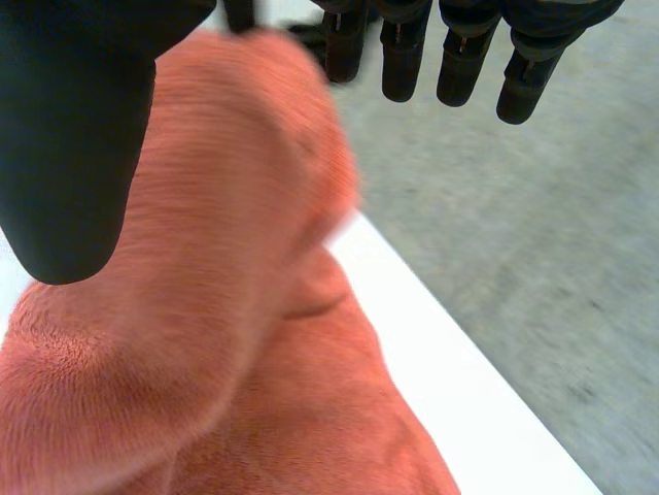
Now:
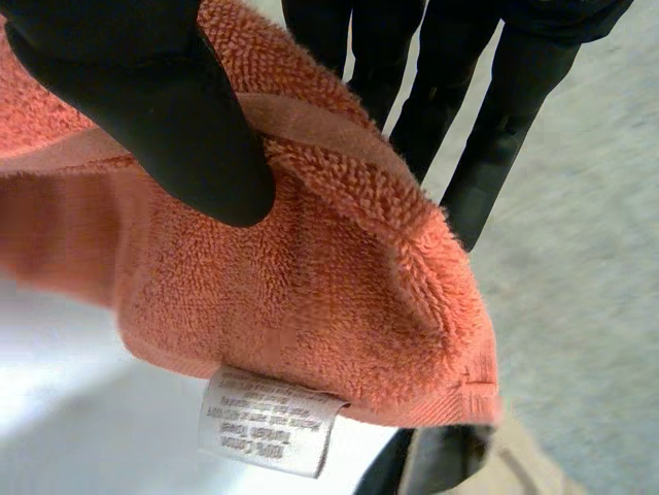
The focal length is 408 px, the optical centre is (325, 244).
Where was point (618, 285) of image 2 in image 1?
out of view
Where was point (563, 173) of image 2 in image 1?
out of view
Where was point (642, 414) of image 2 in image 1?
out of view
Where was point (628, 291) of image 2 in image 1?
out of view
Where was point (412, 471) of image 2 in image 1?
out of view
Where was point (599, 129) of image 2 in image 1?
out of view
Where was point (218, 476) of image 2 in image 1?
out of view
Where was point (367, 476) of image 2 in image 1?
out of view
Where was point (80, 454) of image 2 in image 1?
out of view
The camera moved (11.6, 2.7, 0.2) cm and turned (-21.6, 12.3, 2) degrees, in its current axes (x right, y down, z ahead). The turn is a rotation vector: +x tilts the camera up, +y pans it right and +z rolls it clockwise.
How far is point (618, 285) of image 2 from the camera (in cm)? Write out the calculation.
In image 1: out of view, so can't triangulate
Depth by eye ≈ 53.0 cm
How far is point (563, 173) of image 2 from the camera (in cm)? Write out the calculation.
In image 1: out of view, so can't triangulate
Depth by eye ≈ 53.1 cm
